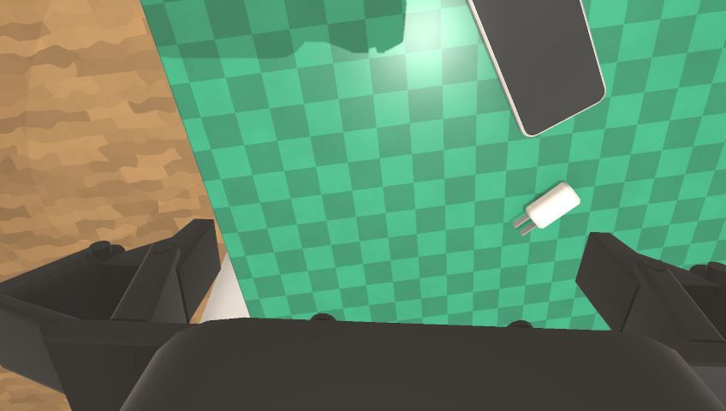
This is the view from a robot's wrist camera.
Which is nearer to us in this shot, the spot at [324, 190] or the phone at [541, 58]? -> The phone at [541, 58]
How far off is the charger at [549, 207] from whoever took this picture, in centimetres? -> 37.5 centimetres
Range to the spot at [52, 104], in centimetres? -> 115.9 centimetres
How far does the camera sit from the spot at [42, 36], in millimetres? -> 1073 millimetres
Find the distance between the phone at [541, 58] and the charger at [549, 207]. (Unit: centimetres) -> 13.1 centimetres
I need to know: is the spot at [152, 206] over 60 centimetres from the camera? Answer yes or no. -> Yes
